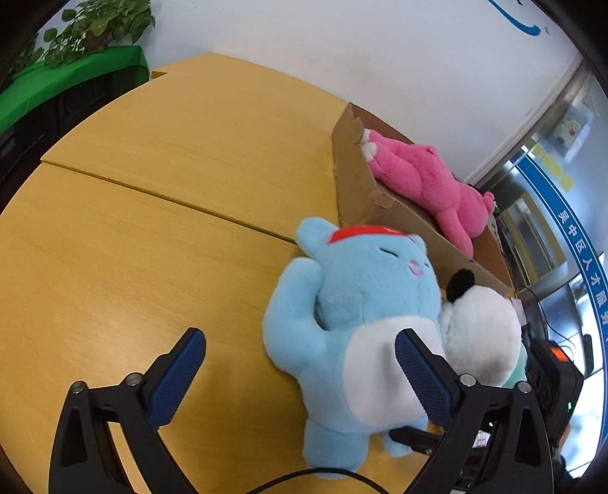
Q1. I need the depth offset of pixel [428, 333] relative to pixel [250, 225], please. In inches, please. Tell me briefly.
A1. Approximately -3.6 inches.

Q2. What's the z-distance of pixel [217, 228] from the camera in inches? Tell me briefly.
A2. Looks like 8.4 inches.

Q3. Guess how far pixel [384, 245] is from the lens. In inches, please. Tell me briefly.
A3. Approximately 6.7 inches.

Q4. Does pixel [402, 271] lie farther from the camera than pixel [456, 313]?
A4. no

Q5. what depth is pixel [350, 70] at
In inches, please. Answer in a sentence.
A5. I'd say 24.6 inches.

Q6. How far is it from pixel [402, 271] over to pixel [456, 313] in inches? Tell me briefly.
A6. Roughly 4.5 inches in a straight line.

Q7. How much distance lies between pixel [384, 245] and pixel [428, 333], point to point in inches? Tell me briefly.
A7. 2.9 inches or so.

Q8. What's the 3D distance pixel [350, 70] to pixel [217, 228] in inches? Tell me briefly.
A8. approx 32.4 inches

